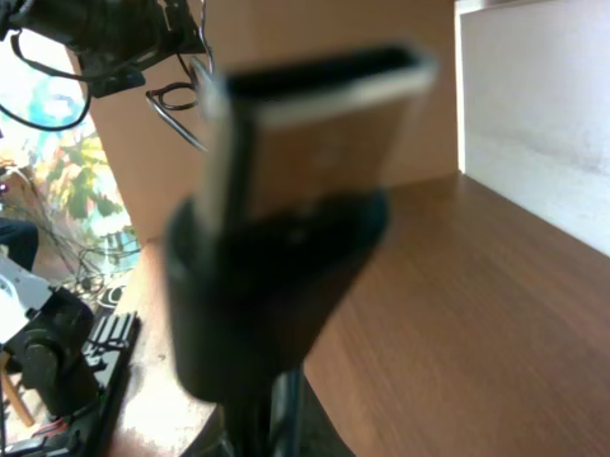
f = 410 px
Prompt: In this picture, how far from the camera is the surface at (408, 33) in centimeters?
Response: 91.4 cm

Prompt: How far are the surface at (66, 345) and the surface at (552, 151) from each other in centimeters?
Response: 78.6 cm

Prompt: The surface at (125, 164) — depth in centimeters?
Response: 92.7 cm

Prompt: Quick check: how far is the surface at (128, 230) from the surface at (408, 33) in centimeters?
Response: 229.9 cm

Prompt: Pick the farther one: the surface at (515, 56) or the surface at (66, 345).
Response: The surface at (515, 56)

